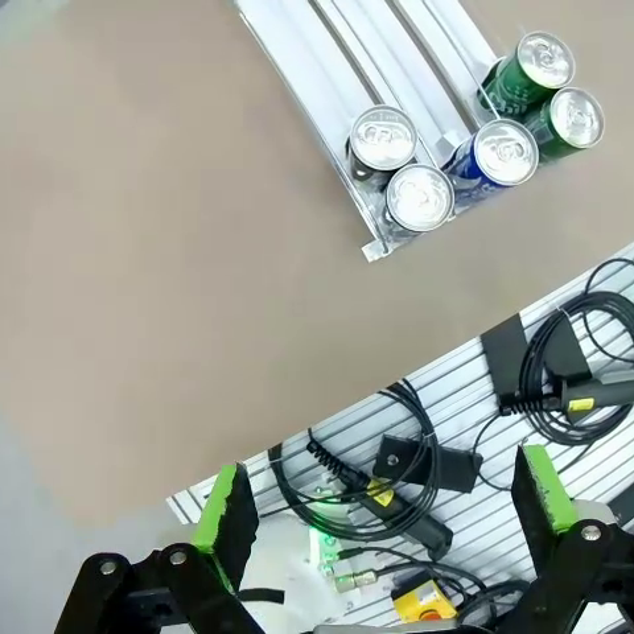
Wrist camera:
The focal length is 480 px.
### How far into the scene is the lid at [420, 192], counting from the camera (cm)?
roughly 34.8 cm

### How far into the scene is the can at [531, 73], counting from the camera (cm)?
roughly 32.1 cm

### Please determine how far apart the can at [531, 73] and the lid at [420, 192] are. (Unit: cm)
roughly 13.5 cm

### Is the lid at [420, 192] small enough across to fit a 2 cm opening?
no

